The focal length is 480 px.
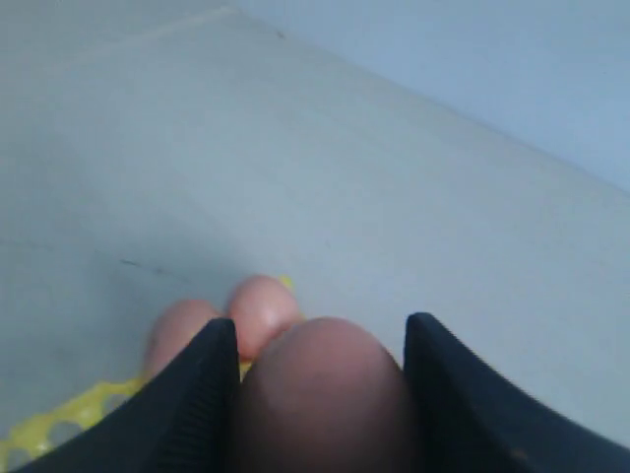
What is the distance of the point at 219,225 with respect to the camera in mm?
394

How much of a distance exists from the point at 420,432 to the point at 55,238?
36.5 centimetres

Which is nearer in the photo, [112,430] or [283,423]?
[112,430]

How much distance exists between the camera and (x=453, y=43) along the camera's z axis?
1.568 ft

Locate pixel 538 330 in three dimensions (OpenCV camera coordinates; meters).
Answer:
(0.143, 0.072, 0.311)

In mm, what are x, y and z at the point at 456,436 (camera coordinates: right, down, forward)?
(24, 37, 83)

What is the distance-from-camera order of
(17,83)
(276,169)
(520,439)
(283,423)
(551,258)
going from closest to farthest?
1. (520,439)
2. (283,423)
3. (551,258)
4. (276,169)
5. (17,83)

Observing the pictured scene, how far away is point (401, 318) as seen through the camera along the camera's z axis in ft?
1.050

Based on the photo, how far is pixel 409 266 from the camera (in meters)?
0.354

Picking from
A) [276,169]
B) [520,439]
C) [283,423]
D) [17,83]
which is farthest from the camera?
[17,83]

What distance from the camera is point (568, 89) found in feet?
1.348

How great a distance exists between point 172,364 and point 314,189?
0.336 m

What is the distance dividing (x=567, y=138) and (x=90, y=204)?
42.0 cm

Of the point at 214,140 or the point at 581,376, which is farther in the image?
the point at 214,140

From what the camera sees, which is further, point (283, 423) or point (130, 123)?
point (130, 123)

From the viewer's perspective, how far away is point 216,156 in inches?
18.29

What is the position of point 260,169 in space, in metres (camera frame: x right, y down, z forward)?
(-0.049, -0.044, 0.447)

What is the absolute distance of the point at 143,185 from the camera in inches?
17.13

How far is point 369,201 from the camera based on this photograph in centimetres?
41.0

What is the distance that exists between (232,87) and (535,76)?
32.0 centimetres

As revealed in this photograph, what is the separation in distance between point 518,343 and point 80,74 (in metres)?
0.567

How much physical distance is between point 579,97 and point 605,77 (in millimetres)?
27

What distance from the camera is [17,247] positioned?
38.3 centimetres
